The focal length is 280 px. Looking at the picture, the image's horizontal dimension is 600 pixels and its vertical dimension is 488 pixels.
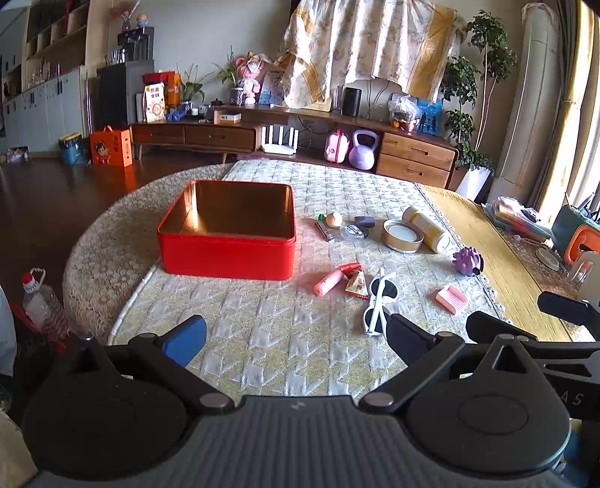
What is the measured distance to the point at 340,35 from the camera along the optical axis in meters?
1.492

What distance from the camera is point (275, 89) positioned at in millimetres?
1856

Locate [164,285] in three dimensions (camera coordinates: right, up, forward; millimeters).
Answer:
(-176, -46, 342)

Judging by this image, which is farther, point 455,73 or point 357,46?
point 357,46

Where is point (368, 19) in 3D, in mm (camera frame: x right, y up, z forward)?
(484, 1562, 1379)

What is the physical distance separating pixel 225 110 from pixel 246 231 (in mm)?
1703

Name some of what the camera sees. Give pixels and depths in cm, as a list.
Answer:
- pink tube (328, 282): 36.0 cm
- purple block (365, 222): 51.0 cm
- purple spiky toy (467, 261): 40.1 cm
- round gold tin (401, 235): 46.9 cm
- nail clipper (324, 231): 48.0 cm
- open red tin box (227, 259): 34.9 cm

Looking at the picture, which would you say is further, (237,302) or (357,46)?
(357,46)

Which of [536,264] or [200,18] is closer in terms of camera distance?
[536,264]

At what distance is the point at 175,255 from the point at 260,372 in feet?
0.610

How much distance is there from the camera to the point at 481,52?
1226mm

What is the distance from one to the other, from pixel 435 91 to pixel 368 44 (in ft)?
1.796

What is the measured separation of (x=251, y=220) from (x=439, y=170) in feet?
5.294

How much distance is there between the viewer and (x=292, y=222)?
0.385 meters

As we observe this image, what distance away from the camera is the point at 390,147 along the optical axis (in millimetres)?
1651

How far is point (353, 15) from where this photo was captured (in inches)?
53.77

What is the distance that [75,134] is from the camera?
1973 millimetres

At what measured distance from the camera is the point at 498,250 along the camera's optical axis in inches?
20.27
